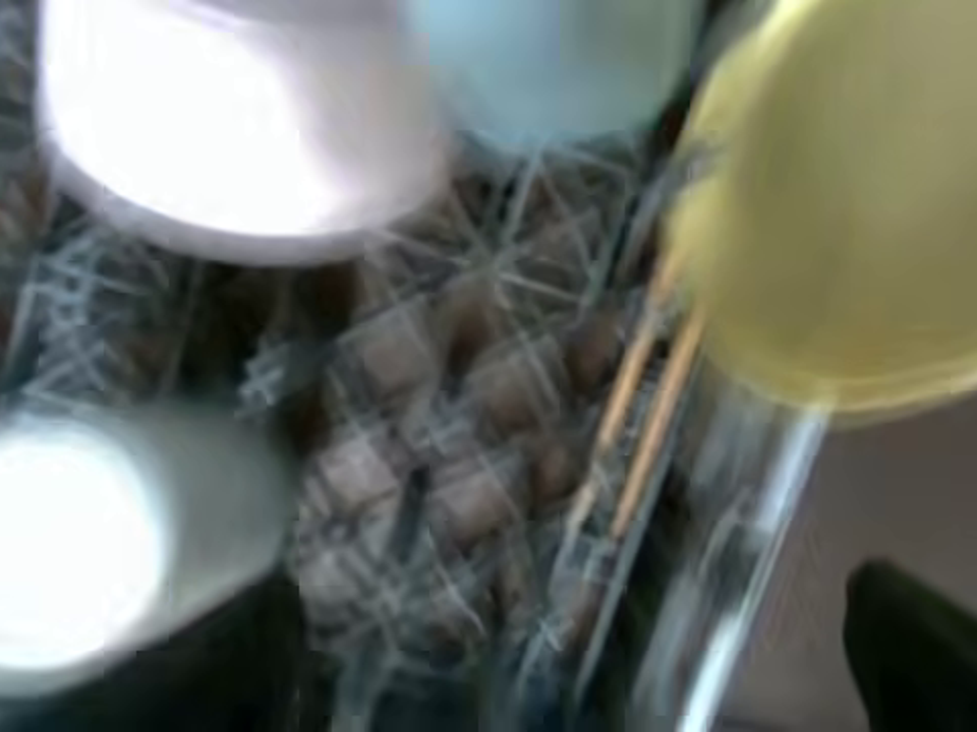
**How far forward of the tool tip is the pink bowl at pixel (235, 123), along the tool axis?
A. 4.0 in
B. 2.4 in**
A.

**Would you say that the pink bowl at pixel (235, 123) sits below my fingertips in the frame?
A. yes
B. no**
B.

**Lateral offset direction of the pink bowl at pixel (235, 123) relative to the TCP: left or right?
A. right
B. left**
B.

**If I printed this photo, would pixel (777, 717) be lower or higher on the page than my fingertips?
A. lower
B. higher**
A.

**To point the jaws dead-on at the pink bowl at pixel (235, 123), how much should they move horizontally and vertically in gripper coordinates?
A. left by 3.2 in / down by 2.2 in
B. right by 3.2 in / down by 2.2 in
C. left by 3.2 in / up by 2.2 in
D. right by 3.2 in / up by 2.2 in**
C.

